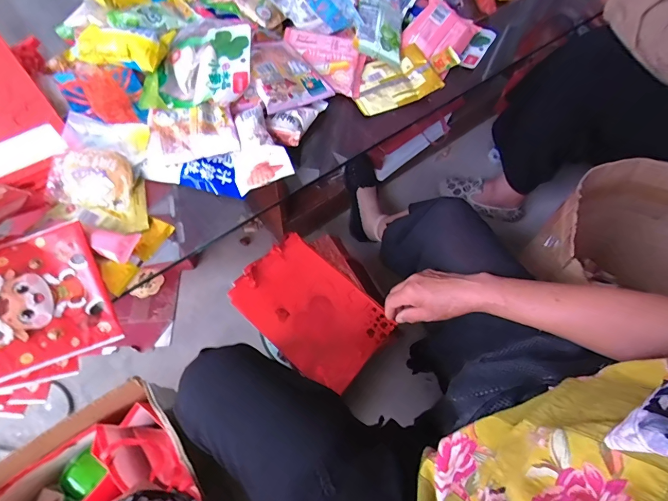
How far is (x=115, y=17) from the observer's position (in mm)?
582

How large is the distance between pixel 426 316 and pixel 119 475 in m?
0.503

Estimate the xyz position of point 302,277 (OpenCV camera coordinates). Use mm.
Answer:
(-61, 53, 718)

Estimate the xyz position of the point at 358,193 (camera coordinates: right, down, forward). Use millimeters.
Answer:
(62, -143, 909)

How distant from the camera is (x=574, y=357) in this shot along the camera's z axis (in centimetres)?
41.7

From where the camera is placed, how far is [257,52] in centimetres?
53.8

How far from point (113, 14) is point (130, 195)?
344 millimetres

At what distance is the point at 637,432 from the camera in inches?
8.64

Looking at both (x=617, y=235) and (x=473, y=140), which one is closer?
(x=617, y=235)

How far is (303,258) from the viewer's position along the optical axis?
28.91 inches

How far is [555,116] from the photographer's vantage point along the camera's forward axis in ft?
2.623

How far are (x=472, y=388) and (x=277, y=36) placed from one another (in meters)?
0.632

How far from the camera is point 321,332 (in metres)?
0.680

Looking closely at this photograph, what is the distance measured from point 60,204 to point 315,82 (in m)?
0.388

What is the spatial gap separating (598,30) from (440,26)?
27.0 cm

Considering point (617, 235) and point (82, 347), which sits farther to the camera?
point (617, 235)

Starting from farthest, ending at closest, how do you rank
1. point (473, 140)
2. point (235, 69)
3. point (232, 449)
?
1. point (473, 140)
2. point (235, 69)
3. point (232, 449)

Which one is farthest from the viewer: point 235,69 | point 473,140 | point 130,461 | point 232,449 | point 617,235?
point 473,140

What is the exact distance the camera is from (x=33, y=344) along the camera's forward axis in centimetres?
36.6

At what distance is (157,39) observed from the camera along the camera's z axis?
509 millimetres

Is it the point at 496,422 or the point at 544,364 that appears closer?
the point at 496,422

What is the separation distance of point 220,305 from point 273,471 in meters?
0.609

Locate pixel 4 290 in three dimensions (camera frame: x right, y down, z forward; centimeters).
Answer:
(-34.0, 4.2, 37.6)
